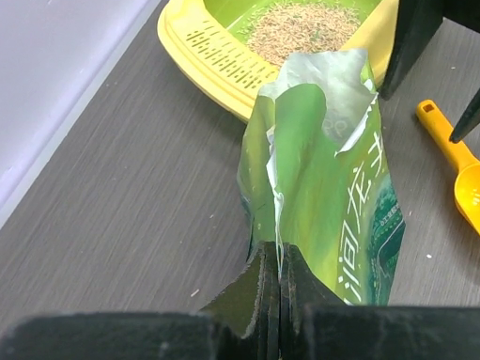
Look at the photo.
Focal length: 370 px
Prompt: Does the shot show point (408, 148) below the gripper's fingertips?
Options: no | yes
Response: no

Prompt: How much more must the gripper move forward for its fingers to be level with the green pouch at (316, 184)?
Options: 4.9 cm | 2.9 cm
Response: 4.9 cm

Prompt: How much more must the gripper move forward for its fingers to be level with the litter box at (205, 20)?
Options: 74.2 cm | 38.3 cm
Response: 38.3 cm

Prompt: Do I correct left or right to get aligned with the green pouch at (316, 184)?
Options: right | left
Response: right

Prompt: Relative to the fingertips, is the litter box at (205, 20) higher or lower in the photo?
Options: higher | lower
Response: higher

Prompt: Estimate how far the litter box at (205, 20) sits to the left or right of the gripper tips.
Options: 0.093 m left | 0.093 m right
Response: 0.093 m left

